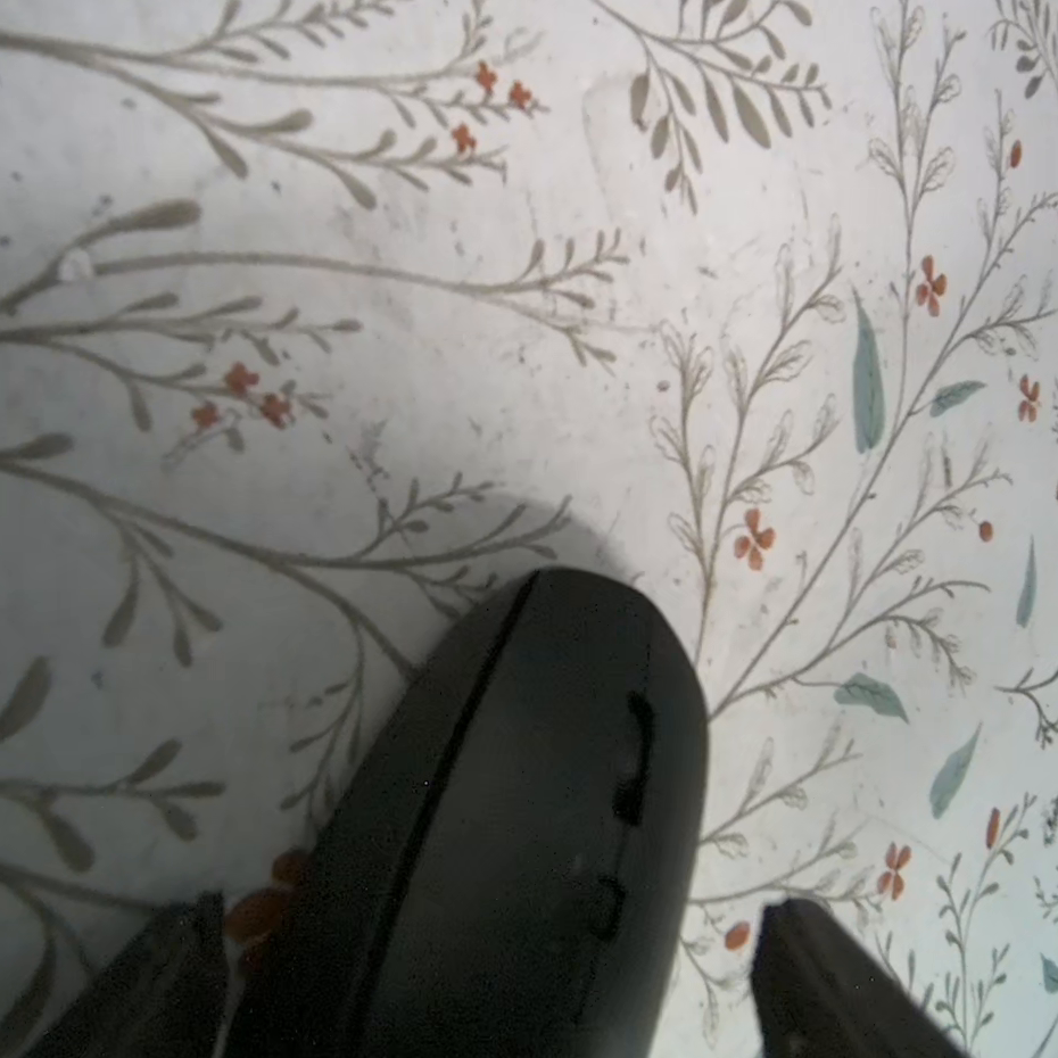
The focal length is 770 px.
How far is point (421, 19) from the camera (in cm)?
10.9
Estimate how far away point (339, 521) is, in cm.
10.6
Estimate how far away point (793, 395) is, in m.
0.161
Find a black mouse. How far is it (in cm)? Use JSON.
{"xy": [453, 998], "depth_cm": 8.5}
